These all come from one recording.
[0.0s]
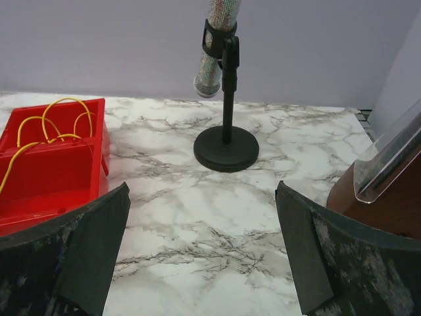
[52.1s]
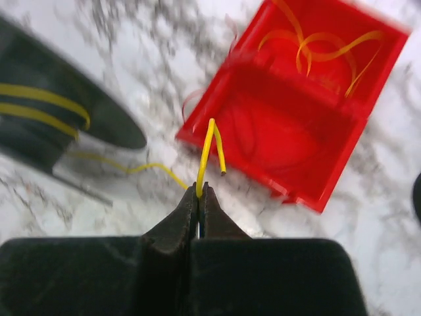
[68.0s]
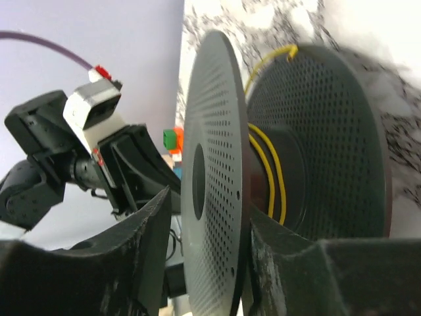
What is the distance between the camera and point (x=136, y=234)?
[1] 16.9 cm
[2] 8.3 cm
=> 2
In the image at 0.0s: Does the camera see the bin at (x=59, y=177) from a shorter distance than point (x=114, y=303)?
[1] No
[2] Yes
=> 1
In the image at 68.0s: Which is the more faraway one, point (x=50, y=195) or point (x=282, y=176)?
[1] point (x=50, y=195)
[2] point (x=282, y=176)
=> 1
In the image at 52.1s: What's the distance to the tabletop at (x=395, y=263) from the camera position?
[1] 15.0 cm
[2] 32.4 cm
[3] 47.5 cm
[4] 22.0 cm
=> 2
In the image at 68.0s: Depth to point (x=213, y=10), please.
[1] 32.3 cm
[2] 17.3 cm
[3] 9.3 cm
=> 1
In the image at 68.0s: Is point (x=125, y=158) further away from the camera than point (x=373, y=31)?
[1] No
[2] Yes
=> 2
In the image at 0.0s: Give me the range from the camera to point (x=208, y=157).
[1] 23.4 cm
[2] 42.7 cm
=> 2
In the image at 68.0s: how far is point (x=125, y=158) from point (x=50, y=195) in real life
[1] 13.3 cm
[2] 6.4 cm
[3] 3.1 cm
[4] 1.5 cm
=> 1
